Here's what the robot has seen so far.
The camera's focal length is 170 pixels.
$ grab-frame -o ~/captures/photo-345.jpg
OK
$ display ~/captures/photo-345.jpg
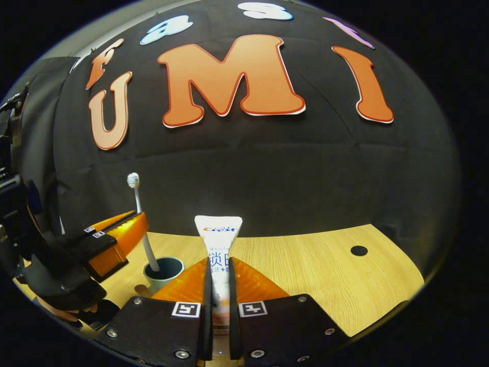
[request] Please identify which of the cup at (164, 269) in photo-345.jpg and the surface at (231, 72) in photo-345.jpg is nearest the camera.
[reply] The cup at (164, 269) in photo-345.jpg
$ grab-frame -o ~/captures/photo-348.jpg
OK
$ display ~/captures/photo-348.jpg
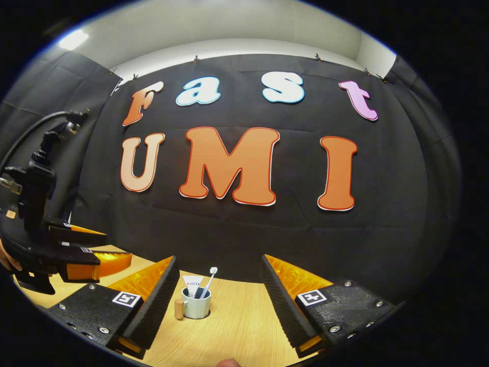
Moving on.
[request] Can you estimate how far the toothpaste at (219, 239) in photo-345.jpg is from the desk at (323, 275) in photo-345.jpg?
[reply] 27 cm
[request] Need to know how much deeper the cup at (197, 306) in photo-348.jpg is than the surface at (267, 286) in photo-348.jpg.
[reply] 16 cm
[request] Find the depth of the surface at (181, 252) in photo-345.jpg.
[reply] 39 cm
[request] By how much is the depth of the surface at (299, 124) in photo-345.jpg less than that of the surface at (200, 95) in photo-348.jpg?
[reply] 30 cm
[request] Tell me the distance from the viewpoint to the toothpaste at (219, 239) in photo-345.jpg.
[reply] 14 cm
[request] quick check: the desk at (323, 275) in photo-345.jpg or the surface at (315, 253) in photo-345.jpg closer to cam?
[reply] The desk at (323, 275) in photo-345.jpg
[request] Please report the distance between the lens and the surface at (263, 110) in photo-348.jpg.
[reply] 58 cm
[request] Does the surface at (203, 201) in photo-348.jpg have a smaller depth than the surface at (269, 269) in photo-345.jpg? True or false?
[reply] False
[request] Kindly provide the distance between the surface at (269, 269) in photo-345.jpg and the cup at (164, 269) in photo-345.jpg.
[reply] 22 cm
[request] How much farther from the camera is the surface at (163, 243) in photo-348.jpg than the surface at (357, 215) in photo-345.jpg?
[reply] 19 cm
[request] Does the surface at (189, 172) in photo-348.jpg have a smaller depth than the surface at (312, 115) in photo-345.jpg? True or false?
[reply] False
